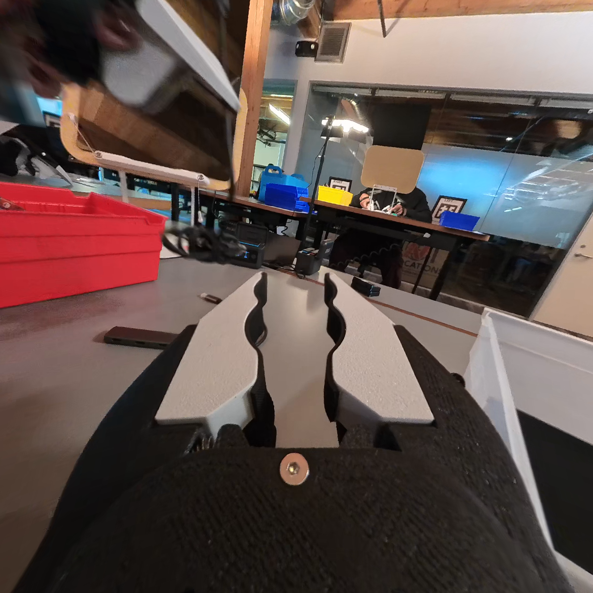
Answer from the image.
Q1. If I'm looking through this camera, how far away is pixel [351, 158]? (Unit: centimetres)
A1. Close to 363.4 cm.

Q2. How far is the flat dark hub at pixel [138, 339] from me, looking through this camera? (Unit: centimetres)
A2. About 24.6 cm from the camera.

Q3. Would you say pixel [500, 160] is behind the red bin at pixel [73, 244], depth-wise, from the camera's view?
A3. yes

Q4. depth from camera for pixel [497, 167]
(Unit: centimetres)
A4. Pixel [497, 167] sits about 303.4 cm away.

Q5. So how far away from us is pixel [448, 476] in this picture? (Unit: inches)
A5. Maybe 2.1 in.

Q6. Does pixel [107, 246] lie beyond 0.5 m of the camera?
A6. no

